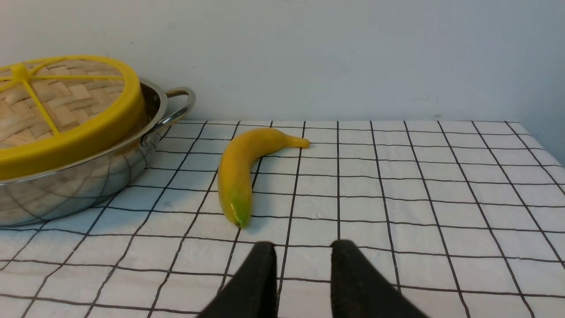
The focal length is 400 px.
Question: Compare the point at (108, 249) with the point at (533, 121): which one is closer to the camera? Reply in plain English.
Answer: Looks like the point at (108, 249).

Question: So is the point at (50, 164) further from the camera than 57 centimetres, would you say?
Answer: no

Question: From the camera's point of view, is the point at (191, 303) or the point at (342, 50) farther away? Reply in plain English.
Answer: the point at (342, 50)

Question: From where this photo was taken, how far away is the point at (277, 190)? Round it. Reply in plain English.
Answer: I'd say 43 centimetres.

